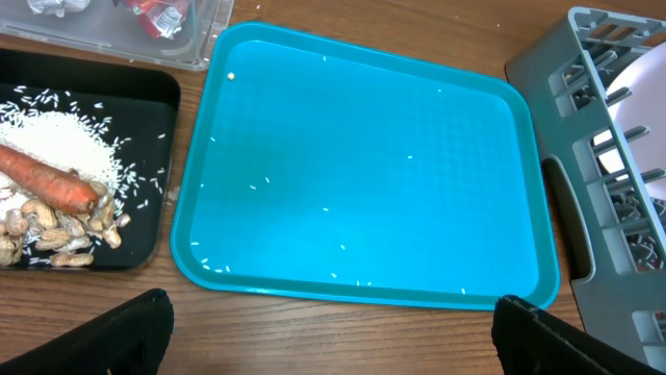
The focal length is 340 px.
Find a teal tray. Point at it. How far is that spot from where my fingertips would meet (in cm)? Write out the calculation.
Where the fingertips would meet: at (331, 308), depth ≈ 9.5 cm
Teal tray: at (363, 156), depth ≈ 38.0 cm
Ahead = object depth - fingertip depth = 38.0 - 9.5 = 28.5 cm
Right of the fingertips ≈ 3.4 cm
Down from the fingertips ≈ -6.9 cm
Distance = √(ahead² + right² + down²) = √(28.5² + 3.4² + (-6.9)²) = 29.5 cm
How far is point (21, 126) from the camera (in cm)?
30.2
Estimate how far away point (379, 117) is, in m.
0.405
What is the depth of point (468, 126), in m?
0.435
